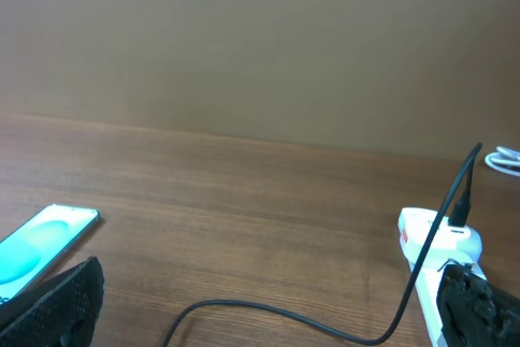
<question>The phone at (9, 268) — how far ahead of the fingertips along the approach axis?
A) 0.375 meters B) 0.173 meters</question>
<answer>B</answer>
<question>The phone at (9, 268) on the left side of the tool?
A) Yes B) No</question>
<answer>A</answer>
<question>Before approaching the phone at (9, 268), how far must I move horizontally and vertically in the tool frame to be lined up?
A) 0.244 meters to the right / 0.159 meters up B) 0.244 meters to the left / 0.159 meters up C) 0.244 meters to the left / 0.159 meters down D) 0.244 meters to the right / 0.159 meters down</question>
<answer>C</answer>
